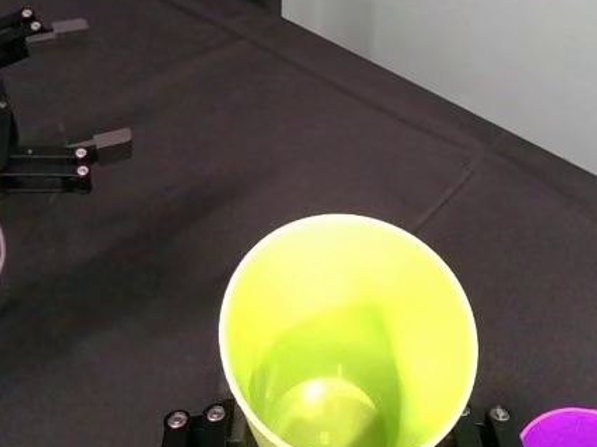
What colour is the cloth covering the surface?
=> The cloth is a dark greyish brown.
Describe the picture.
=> A gripper holds an empty yellow-green cup above a dark cloth-covered surface, with part of a purple object at the lower right and black robotic fingers at the left.
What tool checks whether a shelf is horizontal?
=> A spirit level
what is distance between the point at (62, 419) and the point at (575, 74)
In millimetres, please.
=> approximately 644 mm
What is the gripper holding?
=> A yellow-green cup
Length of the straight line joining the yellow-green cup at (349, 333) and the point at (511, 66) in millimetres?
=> approximately 636 mm
